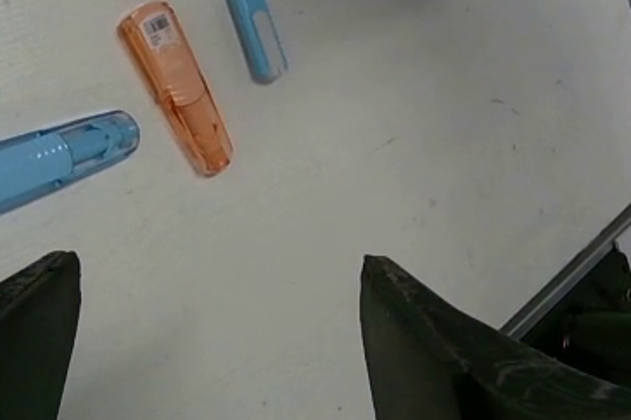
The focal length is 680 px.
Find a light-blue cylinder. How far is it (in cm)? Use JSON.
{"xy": [42, 165], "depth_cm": 27.7}
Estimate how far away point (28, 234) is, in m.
0.284
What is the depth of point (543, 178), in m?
0.508
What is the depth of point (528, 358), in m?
0.088
